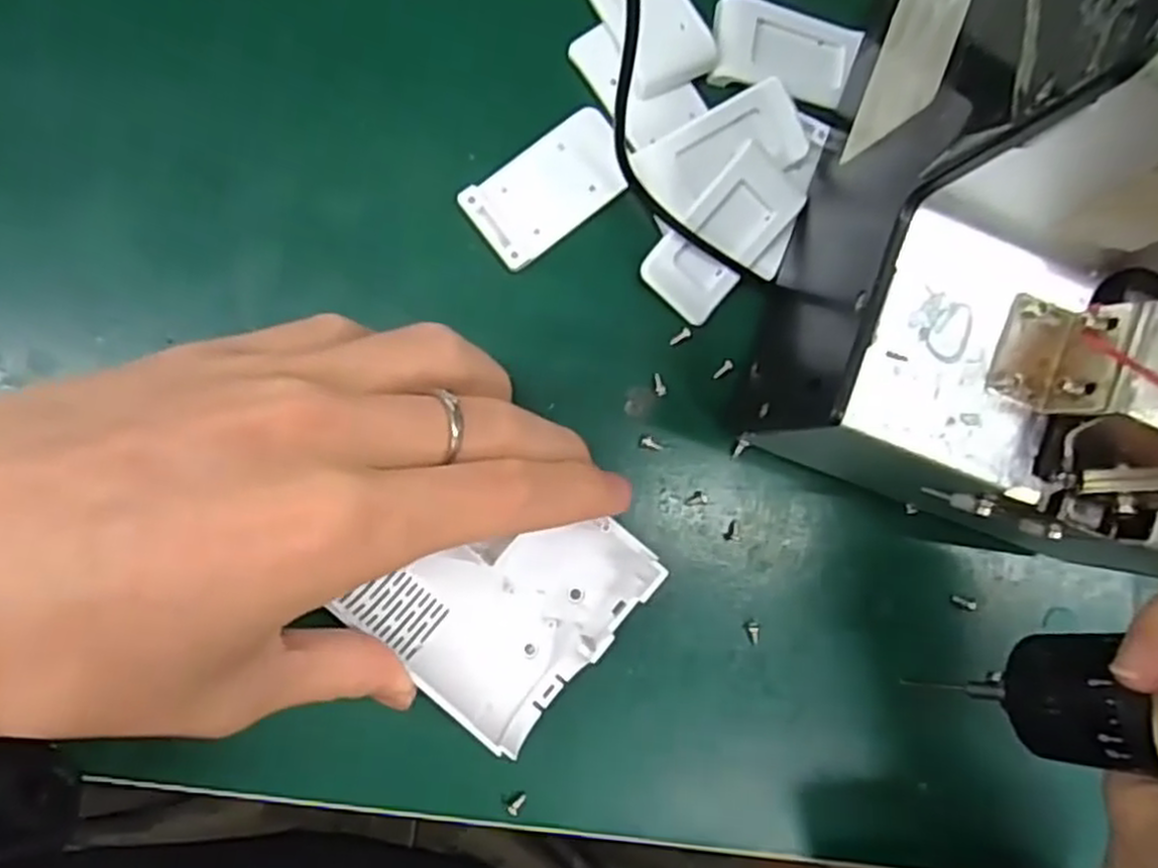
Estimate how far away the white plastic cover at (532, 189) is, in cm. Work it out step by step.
Edges: (478, 231), (613, 131)
Real size: about 5.3 cm
Apparent size = sqrt((613 - 478)^2 + (231 - 131)^2) = 168 px
Focal length: about 780 px
Distance = focal length * real size / apparent size = 780 * 5.3 / 168 = 24.6 cm
